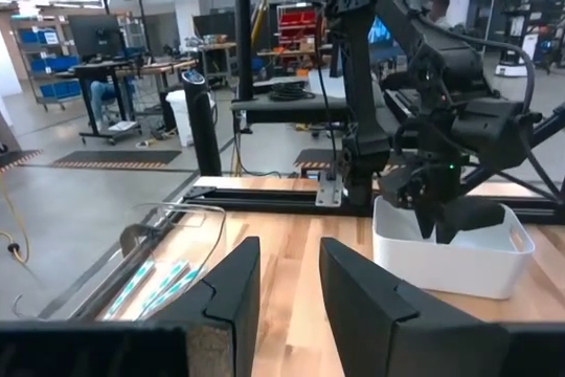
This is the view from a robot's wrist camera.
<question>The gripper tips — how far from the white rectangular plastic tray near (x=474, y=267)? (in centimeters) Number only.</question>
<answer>43.1</answer>
